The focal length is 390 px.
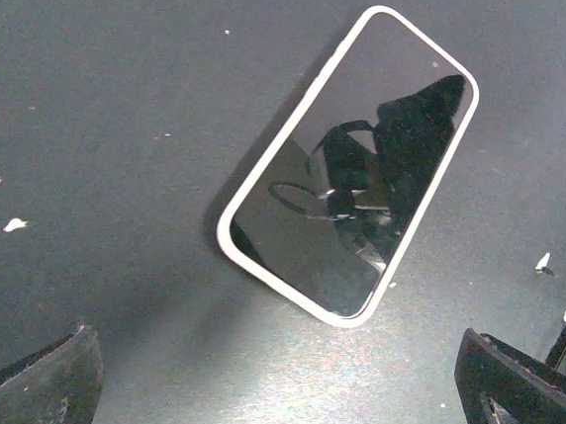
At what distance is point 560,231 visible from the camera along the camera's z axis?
0.728 feet

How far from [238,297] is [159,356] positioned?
3.8 cm

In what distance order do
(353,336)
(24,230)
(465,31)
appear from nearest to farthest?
(24,230), (353,336), (465,31)

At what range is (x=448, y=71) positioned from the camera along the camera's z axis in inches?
8.07

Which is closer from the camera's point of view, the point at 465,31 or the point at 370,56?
the point at 370,56

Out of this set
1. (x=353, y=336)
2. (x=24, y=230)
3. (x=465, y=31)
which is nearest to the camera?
(x=24, y=230)

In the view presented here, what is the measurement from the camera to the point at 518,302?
204 mm

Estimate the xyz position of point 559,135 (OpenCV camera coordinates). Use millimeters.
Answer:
(167, -46, 236)

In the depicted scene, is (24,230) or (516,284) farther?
(516,284)

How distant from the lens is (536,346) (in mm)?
203

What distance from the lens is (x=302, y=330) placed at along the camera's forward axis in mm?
167

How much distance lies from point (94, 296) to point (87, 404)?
0.211 ft

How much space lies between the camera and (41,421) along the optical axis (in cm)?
7.4

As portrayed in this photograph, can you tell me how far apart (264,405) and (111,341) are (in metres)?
0.066

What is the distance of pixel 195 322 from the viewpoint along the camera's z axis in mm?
154

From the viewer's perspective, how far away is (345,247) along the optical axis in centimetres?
17.1

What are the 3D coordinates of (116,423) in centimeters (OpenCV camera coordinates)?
(-6.1, 7.8, 13.9)

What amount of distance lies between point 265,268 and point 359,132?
0.077 metres

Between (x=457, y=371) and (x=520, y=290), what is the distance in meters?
0.138

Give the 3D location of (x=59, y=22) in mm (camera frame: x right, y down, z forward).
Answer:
(-92, -79, 159)

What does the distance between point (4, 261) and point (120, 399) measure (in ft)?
0.217

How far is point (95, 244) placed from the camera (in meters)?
0.148

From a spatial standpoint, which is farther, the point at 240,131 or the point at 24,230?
the point at 240,131
